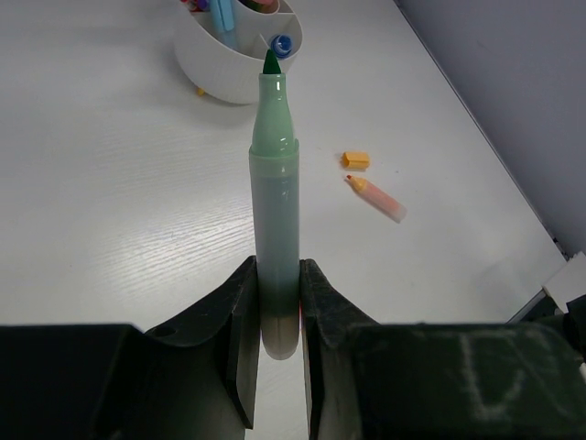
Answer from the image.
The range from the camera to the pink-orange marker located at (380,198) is 51.1 cm.
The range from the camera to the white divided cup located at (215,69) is 41.1 cm.
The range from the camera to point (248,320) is 8.3 cm.
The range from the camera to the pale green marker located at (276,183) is 10.2 cm.
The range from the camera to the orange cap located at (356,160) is 51.8 cm.
